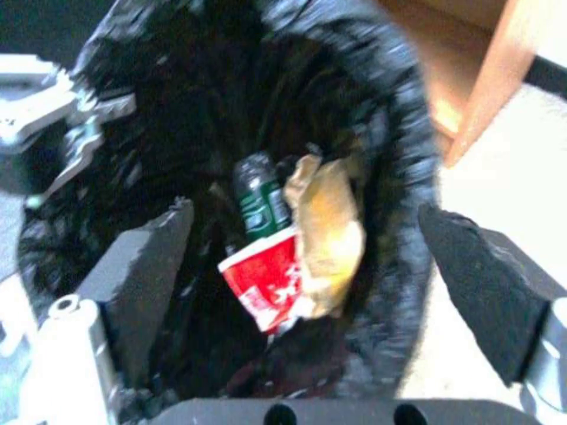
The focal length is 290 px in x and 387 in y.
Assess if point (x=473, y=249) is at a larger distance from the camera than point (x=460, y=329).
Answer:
No.
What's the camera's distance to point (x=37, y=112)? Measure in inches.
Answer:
Roughly 6.4 in.
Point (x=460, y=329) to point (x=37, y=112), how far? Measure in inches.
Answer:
Roughly 20.6 in.
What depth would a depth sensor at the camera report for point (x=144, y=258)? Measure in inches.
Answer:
Roughly 3.4 in.
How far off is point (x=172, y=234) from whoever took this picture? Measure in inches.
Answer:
Roughly 4.1 in.
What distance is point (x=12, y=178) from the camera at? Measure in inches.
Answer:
Roughly 6.4 in.
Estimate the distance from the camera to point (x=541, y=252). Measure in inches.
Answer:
Roughly 19.1 in.
